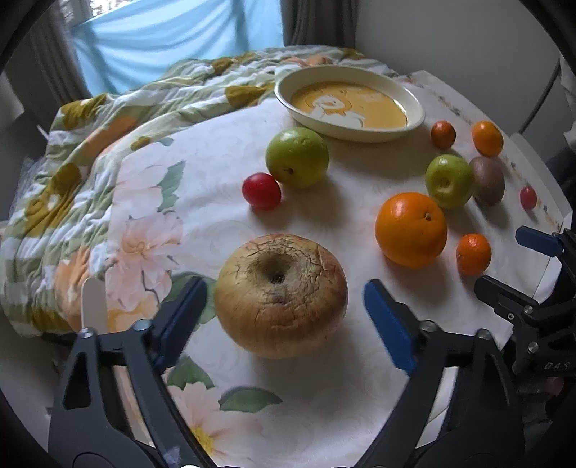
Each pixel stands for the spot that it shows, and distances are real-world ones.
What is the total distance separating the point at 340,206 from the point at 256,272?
0.111 metres

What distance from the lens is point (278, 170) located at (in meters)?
0.176

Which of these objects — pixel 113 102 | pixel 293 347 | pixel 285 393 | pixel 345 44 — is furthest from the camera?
pixel 345 44

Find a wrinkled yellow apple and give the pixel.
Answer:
(281, 301)

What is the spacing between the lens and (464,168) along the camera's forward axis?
0.492 feet

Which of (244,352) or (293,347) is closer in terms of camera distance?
(293,347)

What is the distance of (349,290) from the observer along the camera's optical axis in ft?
0.495

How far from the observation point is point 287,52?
916 mm

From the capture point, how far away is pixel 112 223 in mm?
190

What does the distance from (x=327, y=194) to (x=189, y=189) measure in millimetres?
136

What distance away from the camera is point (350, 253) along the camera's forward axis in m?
0.166

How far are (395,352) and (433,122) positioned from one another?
0.337 meters

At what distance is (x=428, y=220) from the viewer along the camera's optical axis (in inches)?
5.06

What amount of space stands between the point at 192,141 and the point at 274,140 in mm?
140

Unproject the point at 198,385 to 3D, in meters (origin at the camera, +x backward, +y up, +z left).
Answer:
(-0.116, -0.118, 0.064)

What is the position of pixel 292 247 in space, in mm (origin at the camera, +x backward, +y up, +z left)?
(-114, -14, -3)

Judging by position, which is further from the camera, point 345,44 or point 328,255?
point 345,44

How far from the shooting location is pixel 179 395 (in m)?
0.110
